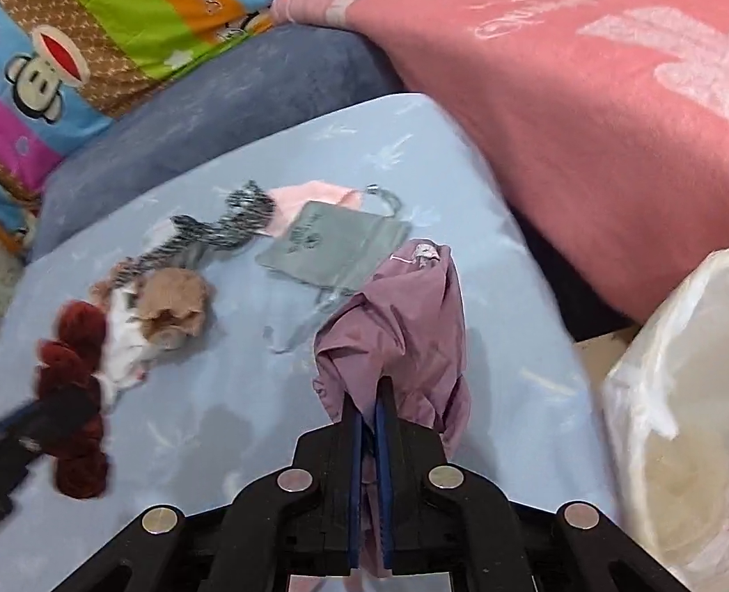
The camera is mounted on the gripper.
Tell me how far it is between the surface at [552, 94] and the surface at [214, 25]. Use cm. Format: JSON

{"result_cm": 82.4}

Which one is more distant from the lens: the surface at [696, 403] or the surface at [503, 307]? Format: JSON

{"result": "surface at [696, 403]"}

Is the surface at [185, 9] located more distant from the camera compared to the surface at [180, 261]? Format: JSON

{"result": true}

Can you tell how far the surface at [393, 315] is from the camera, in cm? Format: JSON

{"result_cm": 13.2}

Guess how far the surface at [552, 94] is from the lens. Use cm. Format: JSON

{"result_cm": 34.0}

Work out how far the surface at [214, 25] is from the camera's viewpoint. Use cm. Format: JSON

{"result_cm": 80.7}

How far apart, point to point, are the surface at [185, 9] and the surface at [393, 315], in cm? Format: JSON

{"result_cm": 96.6}

